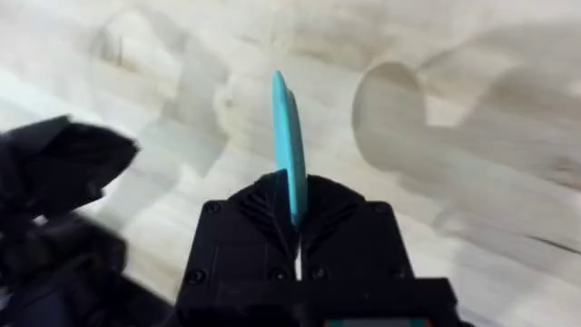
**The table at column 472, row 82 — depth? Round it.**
~0.33 meters

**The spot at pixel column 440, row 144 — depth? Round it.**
~0.36 meters

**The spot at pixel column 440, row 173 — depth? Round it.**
~0.36 meters

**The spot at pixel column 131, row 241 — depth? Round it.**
~0.58 meters

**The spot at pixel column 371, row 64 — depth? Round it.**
~0.36 meters

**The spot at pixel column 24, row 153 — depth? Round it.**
~0.29 meters

